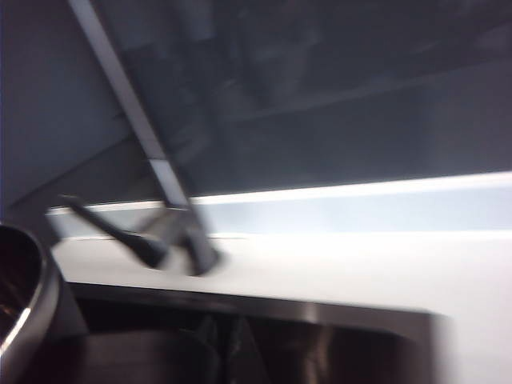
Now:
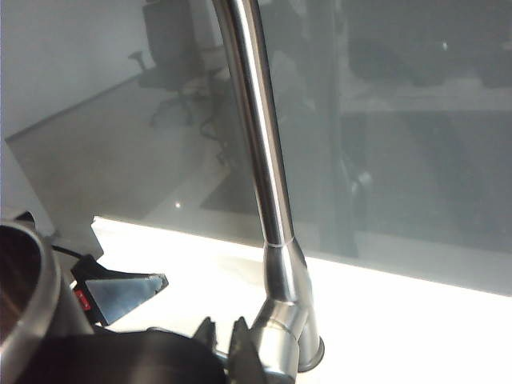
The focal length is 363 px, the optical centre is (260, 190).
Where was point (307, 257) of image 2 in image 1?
[206, 198]
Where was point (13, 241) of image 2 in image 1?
on the gripper
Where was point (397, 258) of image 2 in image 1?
[263, 179]
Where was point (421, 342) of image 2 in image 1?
[289, 241]
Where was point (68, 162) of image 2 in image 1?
[21, 160]
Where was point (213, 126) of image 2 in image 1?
hidden
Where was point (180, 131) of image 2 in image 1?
[93, 110]
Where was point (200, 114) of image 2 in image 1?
[103, 92]
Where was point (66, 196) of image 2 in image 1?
[24, 193]
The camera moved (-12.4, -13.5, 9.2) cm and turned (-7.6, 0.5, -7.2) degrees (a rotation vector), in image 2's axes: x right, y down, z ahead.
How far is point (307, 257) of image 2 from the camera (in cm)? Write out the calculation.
Match in image 1: (206, 198)
Lens distortion: small
Without the rotation = (206, 198) rotated by (7.6, -0.5, 7.2) degrees = (205, 143)
Shift in y = 143 - 257 = -114 px
Pixels from centre = 143 - 190 = -47 px
Depth = (focal length * move down - pixels from centre * move ahead) / shift = (363 * (-13.5) - (-47) * 9.2) / (-114) = (-4900.5 - (-432.4)) / (-114) = -4468.1 / (-114) = 39.2 cm
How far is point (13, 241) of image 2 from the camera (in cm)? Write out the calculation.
Match in image 1: it moves with the camera, so can't triangulate
Estimated depth: about 10.1 cm
